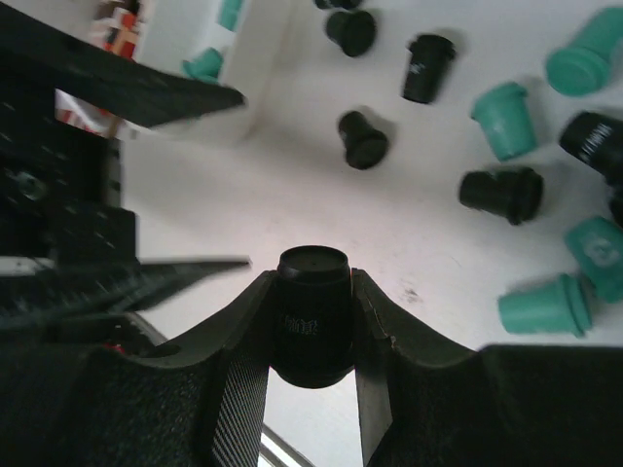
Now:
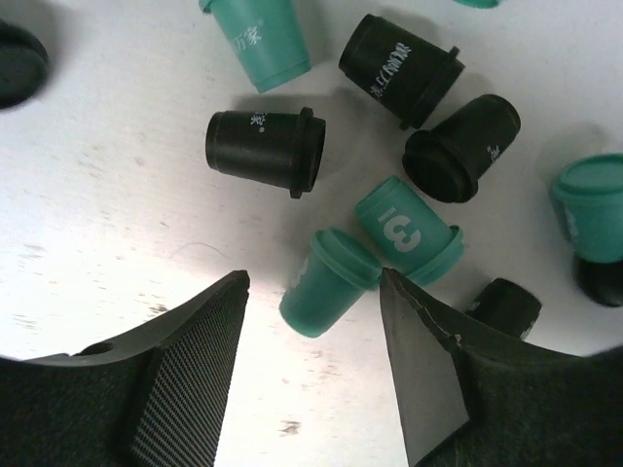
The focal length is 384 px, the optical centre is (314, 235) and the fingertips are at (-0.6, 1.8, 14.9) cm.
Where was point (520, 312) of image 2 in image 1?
out of view
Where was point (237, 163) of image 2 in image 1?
[475, 200]
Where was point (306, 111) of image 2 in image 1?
[525, 169]
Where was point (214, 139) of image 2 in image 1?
[464, 186]
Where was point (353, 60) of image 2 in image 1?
[569, 139]
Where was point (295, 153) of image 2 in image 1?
[511, 193]
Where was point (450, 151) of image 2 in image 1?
out of view
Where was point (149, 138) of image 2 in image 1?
[428, 188]
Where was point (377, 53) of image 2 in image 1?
[584, 131]
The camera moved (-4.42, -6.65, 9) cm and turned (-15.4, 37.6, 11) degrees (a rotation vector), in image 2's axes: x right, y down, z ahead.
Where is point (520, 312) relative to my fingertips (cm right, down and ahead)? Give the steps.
Same point in image 1: out of view, so can't triangulate
Estimated depth ≈ 17.3 cm
Right of the camera = (x - centre x) · depth / focal length = (520 - 314) · 17.3 / 384 = 9.3 cm
Down from the camera = (y - centre y) · depth / focal length = (312 - 235) · 17.3 / 384 = 3.5 cm
From the fingertips = (right, down, depth) - fingertips = (9.3, 3.5, 17.3) - (-0.6, 1.8, 14.9) = (9.9, 1.7, 2.4) cm
Between the fingers? no
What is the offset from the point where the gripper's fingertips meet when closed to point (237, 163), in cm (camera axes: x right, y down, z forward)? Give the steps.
Same point in image 1: (475, 200)
Lens distortion: small
Corrected for the turn = (475, 200) rotated by (15.4, -37.6, -11) degrees = (193, 85)
Parallax in y = 85 - 163 = -78 px
Pixels from centre = 85 - 235 = -150 px
Depth = (focal length · move down - pixels from centre · move ahead) / parallax = (384 · (-6.65) - (-150) · 9) / (-78) = (-2553.6 - (-1350)) / (-78) = -1203.6 / (-78) = 15.4 cm
Right of the camera = (x - centre x) · depth / focal length = (237 - 314) · 15.4 / 384 = -3.1 cm
Down from the camera = (y - centre y) · depth / focal length = (163 - 235) · 15.4 / 384 = -2.9 cm
From the fingertips = (right, down, depth) - fingertips = (-3.1, -2.9, 15.4) - (-0.6, 1.8, 14.9) = (-2.5, -4.7, 0.5) cm
Between the fingers? no
